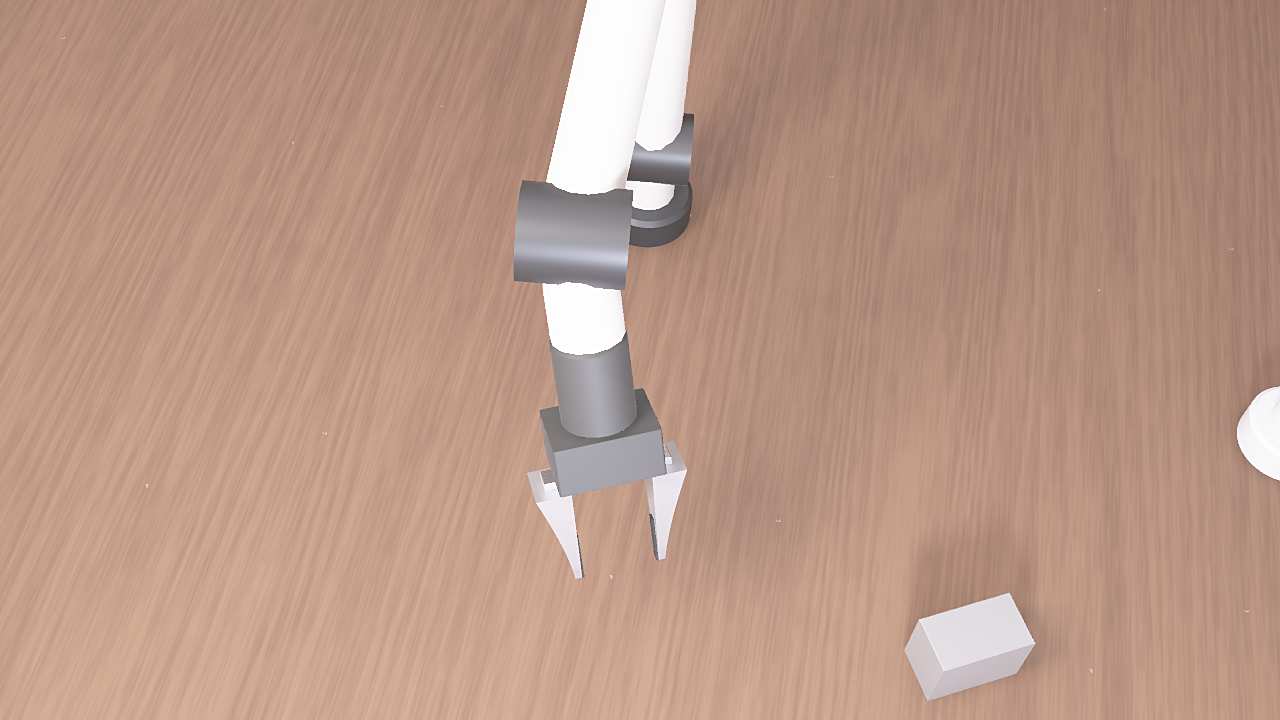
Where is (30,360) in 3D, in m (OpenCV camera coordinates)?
(-0.501, 0.000, 1.291)

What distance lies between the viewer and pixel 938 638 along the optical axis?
1137 mm

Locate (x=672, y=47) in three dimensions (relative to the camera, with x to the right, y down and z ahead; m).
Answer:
(0.025, -0.244, 1.226)

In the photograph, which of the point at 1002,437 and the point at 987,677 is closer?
the point at 987,677

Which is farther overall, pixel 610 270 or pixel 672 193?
pixel 672 193

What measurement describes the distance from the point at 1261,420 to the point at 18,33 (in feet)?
3.870

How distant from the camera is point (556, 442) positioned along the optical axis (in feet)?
3.294

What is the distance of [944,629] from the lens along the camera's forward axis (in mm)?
1142

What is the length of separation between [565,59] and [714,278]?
0.969ft

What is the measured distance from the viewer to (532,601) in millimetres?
1196

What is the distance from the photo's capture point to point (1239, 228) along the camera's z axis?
1454 millimetres

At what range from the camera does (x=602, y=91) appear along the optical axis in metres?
0.942

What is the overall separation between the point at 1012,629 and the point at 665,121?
0.488m

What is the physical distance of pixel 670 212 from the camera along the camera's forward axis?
4.518ft

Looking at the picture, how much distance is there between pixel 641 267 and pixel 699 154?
0.146 meters

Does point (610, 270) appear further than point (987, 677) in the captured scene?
No

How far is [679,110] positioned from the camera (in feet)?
4.239

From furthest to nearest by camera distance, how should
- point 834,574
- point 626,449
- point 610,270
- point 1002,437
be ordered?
point 1002,437
point 834,574
point 626,449
point 610,270

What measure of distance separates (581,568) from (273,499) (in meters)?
0.295

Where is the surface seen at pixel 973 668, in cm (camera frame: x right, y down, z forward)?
(24.2, 22.4, 114.1)

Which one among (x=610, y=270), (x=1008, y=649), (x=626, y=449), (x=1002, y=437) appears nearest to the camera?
(x=610, y=270)

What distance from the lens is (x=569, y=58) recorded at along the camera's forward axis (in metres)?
1.526

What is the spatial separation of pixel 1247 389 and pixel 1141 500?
160mm
